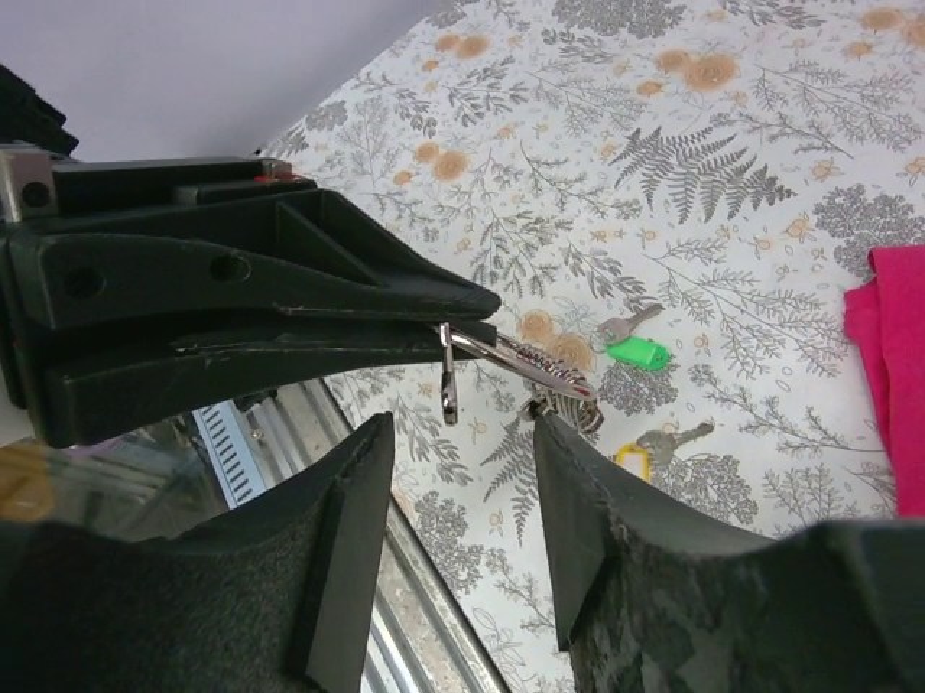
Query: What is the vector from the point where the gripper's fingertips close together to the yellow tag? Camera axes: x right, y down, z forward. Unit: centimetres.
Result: (11.8, 5.5, 25.7)
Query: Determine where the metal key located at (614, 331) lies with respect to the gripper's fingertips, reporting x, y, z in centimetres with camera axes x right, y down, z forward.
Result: (11.7, -3.6, 29.8)
